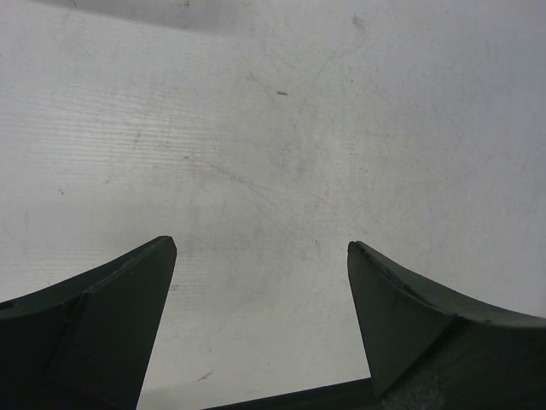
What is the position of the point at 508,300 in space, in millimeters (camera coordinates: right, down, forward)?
(376, 145, 526)

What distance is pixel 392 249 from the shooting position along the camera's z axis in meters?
0.433

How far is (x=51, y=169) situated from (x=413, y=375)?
1.034 ft

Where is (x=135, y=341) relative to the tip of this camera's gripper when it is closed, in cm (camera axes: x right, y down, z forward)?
(-4.0, 2.6, -4.0)

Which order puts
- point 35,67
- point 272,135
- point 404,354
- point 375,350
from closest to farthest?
point 404,354, point 375,350, point 35,67, point 272,135

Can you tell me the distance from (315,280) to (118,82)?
0.291m

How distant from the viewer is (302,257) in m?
0.386

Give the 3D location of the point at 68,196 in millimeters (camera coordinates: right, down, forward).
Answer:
(-179, -11, 294)

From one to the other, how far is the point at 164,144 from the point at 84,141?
0.225ft

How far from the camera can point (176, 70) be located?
318 millimetres

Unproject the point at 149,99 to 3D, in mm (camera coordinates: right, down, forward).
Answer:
(-113, -102, 311)

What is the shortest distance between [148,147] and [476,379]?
1.021 ft

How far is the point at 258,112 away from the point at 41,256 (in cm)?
24.4

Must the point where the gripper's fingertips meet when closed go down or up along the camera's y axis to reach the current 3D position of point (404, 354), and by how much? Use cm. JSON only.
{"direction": "down", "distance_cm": 2.0}

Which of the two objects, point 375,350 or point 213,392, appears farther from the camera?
point 213,392

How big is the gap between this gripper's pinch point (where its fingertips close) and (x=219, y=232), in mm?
205

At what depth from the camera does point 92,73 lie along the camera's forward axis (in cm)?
29.2

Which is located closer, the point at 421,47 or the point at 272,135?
the point at 272,135

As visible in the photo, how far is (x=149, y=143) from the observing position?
0.315m

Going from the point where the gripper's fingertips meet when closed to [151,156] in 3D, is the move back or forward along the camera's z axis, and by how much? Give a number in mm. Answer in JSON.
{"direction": "forward", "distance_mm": 167}

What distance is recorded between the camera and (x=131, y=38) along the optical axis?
0.988ft

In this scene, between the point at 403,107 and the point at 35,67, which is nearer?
the point at 35,67

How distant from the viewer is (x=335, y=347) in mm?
415

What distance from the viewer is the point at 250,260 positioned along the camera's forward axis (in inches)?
14.31

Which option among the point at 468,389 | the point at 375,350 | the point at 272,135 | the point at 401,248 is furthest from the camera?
the point at 401,248

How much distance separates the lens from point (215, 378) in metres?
0.361

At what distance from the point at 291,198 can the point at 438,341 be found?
0.309 metres
